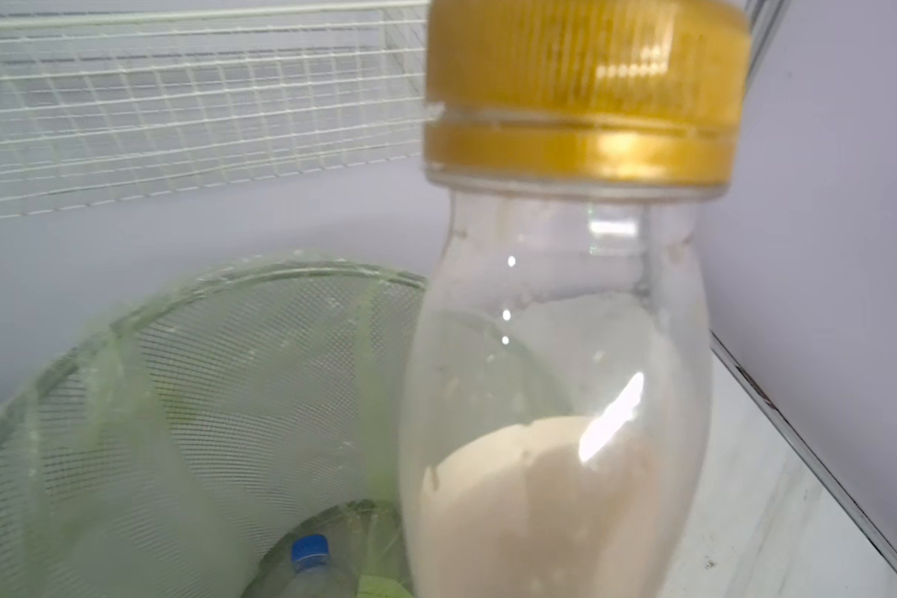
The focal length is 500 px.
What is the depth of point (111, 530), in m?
0.26
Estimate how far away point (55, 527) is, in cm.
22.5
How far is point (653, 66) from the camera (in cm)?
5.0
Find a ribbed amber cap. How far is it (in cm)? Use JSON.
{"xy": [587, 77], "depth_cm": 5.0}
